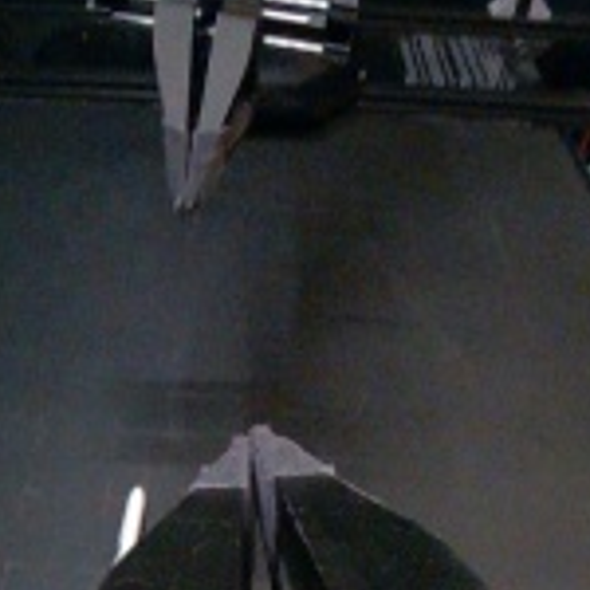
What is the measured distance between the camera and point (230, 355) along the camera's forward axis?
0.44 metres

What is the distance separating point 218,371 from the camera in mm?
429

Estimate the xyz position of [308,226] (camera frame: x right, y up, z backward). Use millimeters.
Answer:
(11, 43, -537)

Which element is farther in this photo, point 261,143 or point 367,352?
point 261,143

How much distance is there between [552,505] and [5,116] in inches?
21.49

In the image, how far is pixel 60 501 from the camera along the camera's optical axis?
0.35 metres

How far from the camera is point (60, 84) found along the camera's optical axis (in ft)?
2.14

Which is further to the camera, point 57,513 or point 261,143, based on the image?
point 261,143

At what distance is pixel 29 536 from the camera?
339mm

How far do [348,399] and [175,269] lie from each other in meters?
0.16

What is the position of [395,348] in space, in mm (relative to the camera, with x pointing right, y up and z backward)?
(73, -30, -459)

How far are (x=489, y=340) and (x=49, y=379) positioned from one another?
0.32 meters

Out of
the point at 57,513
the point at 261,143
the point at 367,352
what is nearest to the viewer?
the point at 57,513

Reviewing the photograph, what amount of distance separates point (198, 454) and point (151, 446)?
31 millimetres

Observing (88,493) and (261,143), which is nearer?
(88,493)

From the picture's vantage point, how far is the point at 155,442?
0.39 m

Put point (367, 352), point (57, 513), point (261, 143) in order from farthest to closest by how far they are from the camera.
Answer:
1. point (261, 143)
2. point (367, 352)
3. point (57, 513)

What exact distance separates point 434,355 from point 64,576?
0.28 meters

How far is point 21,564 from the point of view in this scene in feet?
1.08

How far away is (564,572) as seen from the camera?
362 mm

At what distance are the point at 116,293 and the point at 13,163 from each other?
17.6 cm

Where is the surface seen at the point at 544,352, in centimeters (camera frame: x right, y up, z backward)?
(18.3, -3.2, -47.0)

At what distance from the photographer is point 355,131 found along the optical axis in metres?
0.63
